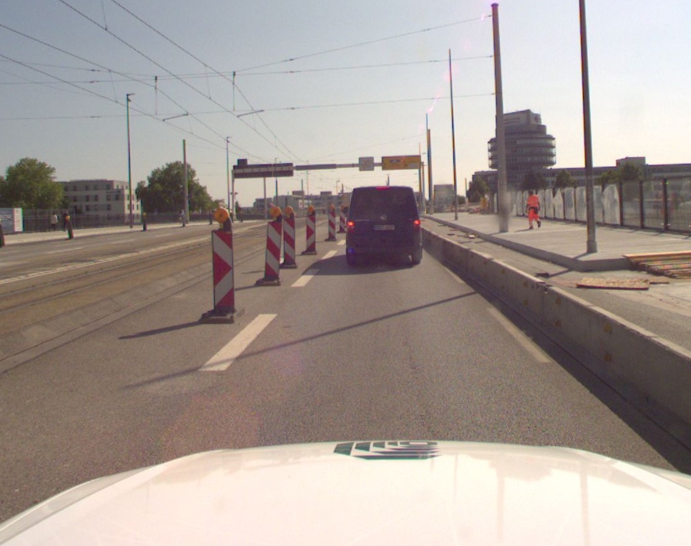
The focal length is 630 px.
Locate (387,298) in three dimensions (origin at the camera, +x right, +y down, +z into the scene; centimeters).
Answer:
(69, 38, 1010)

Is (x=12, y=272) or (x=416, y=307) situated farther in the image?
(x=12, y=272)

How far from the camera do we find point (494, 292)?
34.0 feet

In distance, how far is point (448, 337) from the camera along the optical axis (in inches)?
285

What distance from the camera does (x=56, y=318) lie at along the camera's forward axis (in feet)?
27.4

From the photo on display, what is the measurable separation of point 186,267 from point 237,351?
323 inches

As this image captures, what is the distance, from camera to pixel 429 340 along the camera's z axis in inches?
278

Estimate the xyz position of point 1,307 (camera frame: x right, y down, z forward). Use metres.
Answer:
(-4.91, 0.46, 9.47)

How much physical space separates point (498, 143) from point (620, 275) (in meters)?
14.4

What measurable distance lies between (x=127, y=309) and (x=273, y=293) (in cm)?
244

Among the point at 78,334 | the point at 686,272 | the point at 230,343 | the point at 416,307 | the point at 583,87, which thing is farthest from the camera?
the point at 583,87

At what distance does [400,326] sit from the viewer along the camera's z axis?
25.9ft

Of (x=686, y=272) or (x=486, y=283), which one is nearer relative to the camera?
(x=486, y=283)

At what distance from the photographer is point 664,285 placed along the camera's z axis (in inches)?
449

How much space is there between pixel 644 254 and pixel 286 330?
32.8 ft

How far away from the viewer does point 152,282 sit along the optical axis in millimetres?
11841

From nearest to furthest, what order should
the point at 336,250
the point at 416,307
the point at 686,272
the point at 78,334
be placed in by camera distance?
the point at 78,334 < the point at 416,307 < the point at 686,272 < the point at 336,250

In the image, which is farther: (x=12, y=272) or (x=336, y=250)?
(x=336, y=250)

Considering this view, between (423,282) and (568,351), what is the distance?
5.92 m

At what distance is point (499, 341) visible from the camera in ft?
22.5

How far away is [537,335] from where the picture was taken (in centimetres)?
709

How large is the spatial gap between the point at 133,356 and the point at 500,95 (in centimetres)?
2289

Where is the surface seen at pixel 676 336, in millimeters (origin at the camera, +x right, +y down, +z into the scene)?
(3678, 683, 6954)
